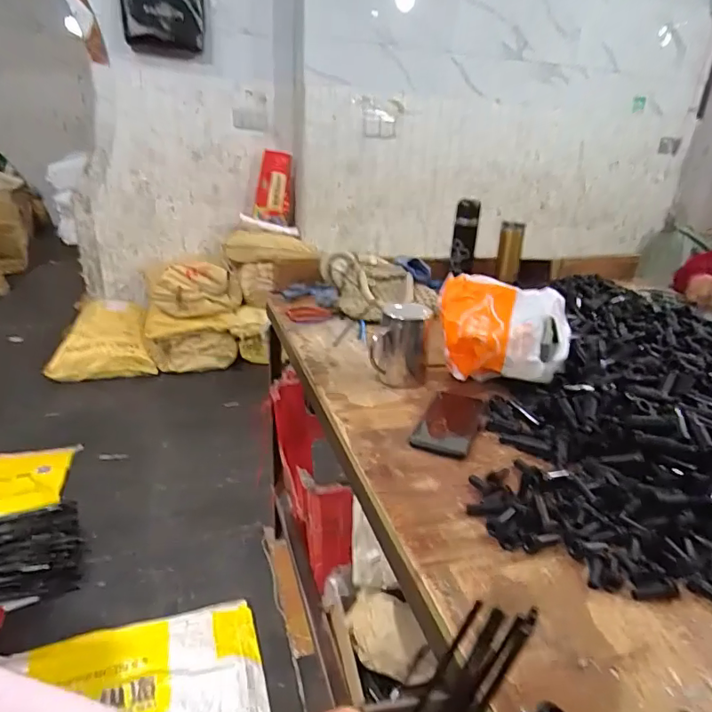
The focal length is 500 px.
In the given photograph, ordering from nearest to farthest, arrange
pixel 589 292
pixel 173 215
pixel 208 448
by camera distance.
pixel 589 292 → pixel 208 448 → pixel 173 215

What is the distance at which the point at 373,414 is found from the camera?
0.70 meters

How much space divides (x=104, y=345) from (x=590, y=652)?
2.28 metres

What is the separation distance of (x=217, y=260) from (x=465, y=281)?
216.1cm

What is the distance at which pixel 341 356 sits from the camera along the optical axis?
906 mm

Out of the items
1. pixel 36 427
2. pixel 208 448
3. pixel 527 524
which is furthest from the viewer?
pixel 36 427

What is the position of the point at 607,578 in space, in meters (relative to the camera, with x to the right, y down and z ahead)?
(0.223, 0.197, 0.437)

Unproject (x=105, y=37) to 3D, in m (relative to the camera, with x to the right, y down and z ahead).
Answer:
(-1.057, -1.341, 2.114)

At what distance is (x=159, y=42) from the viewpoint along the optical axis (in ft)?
7.12

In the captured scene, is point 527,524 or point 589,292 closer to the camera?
point 527,524

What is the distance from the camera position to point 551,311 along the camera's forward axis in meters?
0.74

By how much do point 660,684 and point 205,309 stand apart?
2131 millimetres

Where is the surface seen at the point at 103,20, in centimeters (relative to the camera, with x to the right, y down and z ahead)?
(-104.5, -138.6, 207.6)

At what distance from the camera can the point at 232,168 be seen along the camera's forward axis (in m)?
2.60

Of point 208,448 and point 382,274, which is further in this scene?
point 208,448

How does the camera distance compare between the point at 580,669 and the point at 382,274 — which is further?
the point at 382,274

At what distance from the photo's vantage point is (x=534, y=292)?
0.78 metres

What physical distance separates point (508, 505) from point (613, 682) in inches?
7.12

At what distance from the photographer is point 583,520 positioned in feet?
1.64

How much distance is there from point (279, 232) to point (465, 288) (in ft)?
6.13

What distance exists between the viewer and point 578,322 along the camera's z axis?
0.97m

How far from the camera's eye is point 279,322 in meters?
1.04

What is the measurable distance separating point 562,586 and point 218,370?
200.7cm
